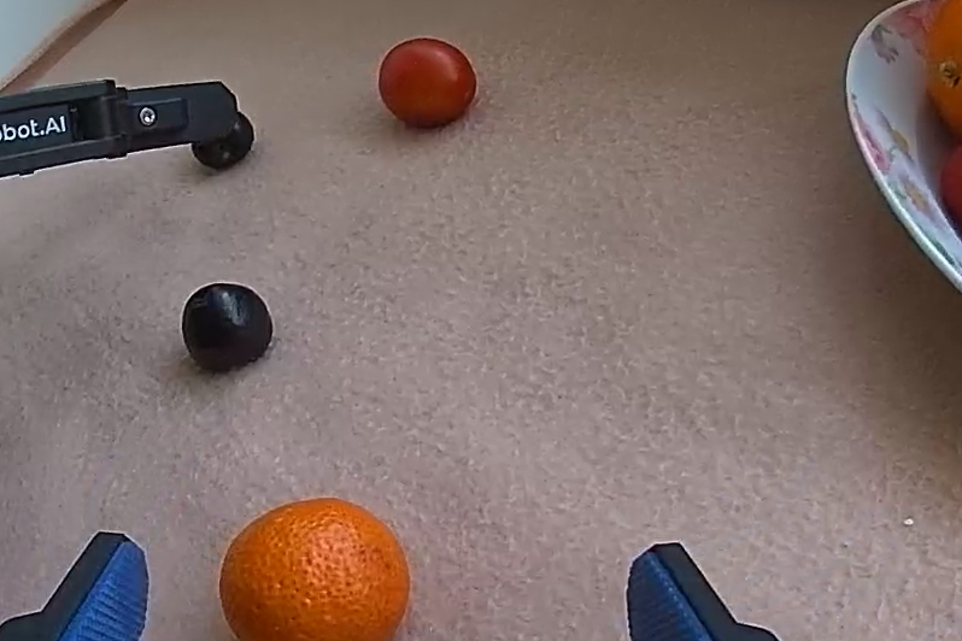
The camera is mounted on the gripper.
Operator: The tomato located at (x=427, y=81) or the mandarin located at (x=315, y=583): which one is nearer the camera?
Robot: mandarin
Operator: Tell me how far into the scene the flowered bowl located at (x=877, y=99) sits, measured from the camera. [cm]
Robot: 17
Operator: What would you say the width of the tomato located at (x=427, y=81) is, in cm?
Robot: 3
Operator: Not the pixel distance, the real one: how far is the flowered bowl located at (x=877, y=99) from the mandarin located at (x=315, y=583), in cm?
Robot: 19
